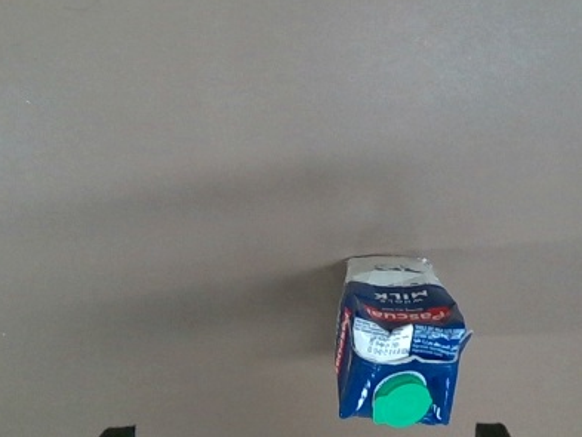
L/R offset to the green cap ... 45 mm right
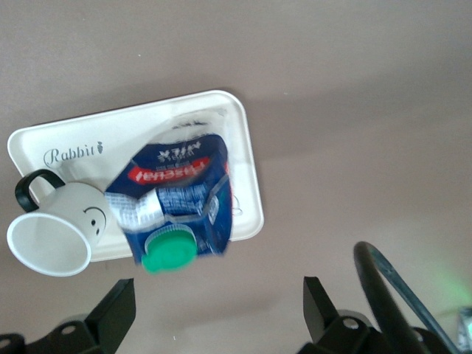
L/R offset to the cup ... 227 mm left
